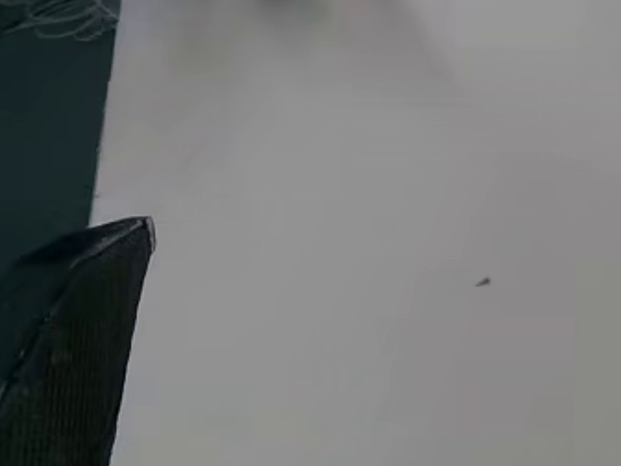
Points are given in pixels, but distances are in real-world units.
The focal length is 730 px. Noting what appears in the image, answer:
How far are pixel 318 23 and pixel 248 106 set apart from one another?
84 mm

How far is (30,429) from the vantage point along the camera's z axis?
6.6cm

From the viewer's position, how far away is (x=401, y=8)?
432 millimetres

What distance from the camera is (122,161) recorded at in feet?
1.169

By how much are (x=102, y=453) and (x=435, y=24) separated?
0.378 m

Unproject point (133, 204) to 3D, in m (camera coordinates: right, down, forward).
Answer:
(-0.081, -0.014, 0.336)

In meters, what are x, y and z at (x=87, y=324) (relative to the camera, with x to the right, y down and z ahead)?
(-0.024, 0.010, 0.080)

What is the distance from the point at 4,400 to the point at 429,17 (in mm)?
401

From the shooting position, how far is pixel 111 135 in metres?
0.370

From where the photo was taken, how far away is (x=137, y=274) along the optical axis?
9.9cm

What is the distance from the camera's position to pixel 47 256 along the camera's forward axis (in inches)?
3.22

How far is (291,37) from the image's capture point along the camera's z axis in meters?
0.416

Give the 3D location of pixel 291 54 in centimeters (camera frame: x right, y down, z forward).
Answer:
(-1.1, -10.1, 40.6)

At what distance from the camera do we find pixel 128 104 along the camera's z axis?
0.384 metres

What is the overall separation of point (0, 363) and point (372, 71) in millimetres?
348

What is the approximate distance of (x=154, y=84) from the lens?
0.395m
